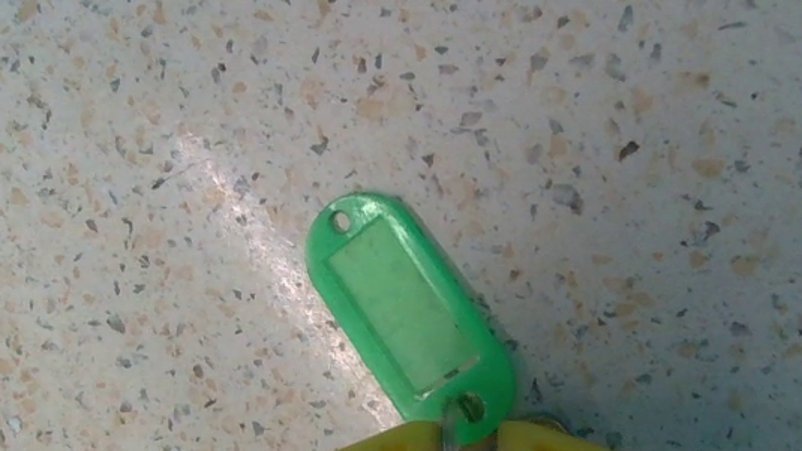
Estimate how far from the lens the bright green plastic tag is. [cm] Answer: 10.4 cm
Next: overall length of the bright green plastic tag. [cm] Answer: 4.9 cm
